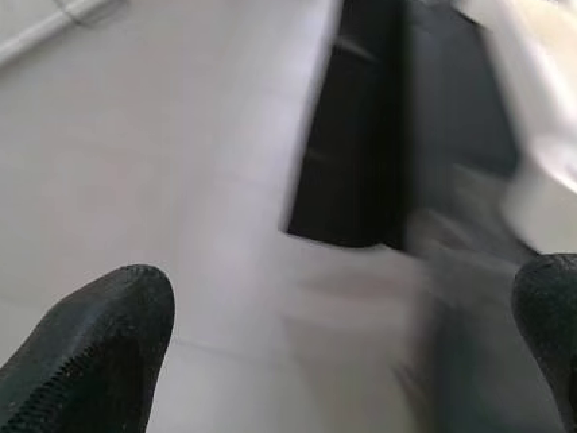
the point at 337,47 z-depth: 29.6 in
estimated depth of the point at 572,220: 8.8 in
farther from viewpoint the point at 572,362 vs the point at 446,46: the point at 446,46
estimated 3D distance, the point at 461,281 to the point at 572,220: 2.0 in
